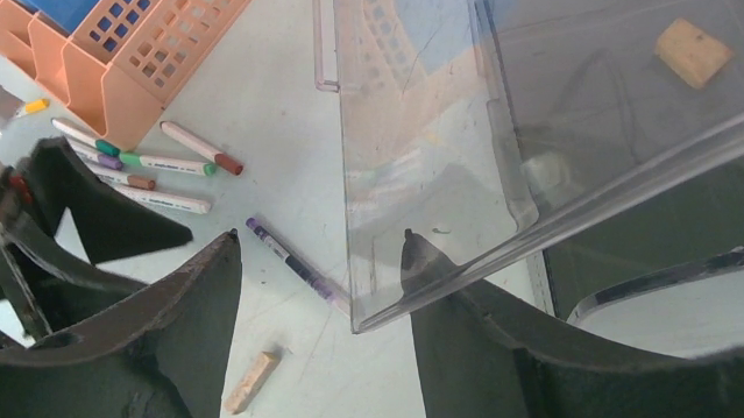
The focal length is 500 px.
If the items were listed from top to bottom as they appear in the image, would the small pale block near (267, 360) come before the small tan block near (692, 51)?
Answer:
no
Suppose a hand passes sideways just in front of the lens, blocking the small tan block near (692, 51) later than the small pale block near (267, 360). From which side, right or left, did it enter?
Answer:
left
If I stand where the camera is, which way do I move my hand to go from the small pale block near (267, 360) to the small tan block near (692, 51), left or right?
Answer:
right
